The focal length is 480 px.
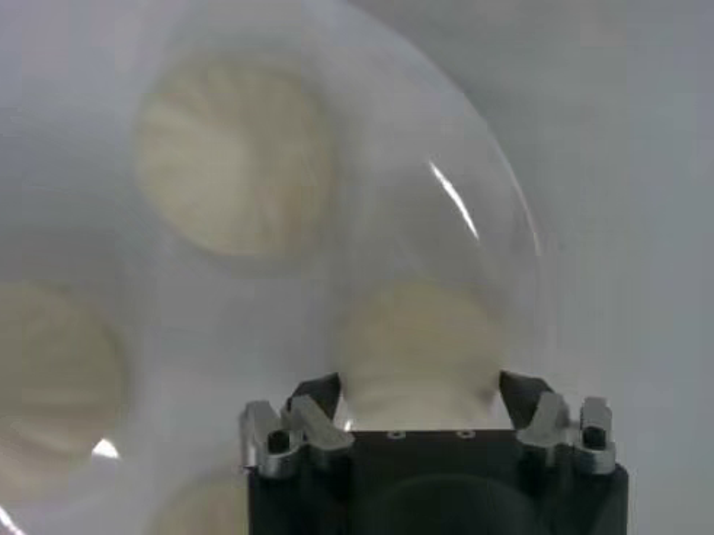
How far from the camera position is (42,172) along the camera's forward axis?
201 mm

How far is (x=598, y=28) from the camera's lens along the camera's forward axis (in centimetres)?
26.9

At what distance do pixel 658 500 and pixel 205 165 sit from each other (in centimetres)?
33.1

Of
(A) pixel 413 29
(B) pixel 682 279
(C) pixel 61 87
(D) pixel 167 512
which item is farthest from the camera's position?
(B) pixel 682 279

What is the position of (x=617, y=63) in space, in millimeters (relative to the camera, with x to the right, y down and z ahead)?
(154, -121, 272)

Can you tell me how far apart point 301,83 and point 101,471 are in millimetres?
188

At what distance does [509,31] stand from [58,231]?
239 millimetres

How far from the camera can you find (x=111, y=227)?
0.690 feet

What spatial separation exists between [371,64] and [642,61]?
7.02 inches

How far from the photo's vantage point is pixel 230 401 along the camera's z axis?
0.736 feet

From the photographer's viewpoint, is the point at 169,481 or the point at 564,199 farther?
the point at 564,199

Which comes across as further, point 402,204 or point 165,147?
point 402,204

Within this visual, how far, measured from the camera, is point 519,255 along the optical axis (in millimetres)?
251

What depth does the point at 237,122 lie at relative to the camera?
216mm

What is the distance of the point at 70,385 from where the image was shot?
20.5 cm

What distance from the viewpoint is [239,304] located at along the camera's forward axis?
0.224 m

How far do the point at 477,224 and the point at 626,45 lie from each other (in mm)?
150

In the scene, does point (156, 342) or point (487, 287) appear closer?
point (156, 342)

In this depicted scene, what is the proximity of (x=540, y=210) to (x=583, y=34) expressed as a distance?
0.106 meters

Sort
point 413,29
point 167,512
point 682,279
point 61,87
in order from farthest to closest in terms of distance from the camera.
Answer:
point 682,279
point 413,29
point 167,512
point 61,87

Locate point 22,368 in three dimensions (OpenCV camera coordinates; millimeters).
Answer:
(-131, 40, 201)

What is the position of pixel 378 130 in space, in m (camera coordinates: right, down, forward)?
(0.011, -0.064, 0.227)

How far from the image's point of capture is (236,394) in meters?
0.225
